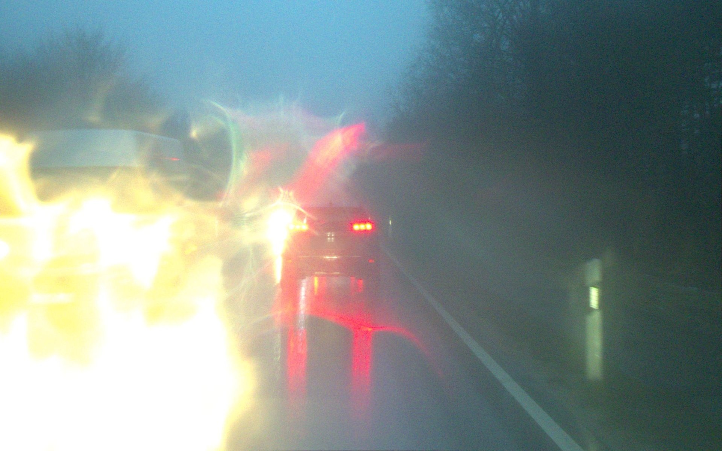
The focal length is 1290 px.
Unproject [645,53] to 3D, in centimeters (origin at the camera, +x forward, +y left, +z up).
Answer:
(4485, -998, 581)

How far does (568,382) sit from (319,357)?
33.6 ft

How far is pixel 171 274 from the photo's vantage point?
17323 millimetres

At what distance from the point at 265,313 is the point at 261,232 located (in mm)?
1332

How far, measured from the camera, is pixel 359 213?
841 inches

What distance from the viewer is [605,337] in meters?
11.2

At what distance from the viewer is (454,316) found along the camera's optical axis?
17.7 metres

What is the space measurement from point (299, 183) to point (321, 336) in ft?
8.37

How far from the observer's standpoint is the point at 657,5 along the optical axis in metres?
39.4

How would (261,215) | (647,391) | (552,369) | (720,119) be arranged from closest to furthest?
(647,391) → (552,369) → (261,215) → (720,119)

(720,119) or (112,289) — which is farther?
(720,119)

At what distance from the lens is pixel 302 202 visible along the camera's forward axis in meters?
21.3

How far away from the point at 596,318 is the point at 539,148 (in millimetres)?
51057

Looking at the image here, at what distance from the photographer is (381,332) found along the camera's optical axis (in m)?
21.3

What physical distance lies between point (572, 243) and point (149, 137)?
905 cm

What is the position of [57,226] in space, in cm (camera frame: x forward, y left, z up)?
(1724, 403, -7)

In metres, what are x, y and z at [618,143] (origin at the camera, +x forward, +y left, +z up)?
(49.68, -9.99, 2.98)

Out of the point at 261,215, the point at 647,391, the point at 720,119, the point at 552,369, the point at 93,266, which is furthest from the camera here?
the point at 720,119

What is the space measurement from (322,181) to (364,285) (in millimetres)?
1850

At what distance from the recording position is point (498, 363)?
1256 cm

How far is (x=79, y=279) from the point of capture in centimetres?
1690

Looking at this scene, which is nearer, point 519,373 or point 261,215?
point 519,373

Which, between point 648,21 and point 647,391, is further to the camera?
point 648,21
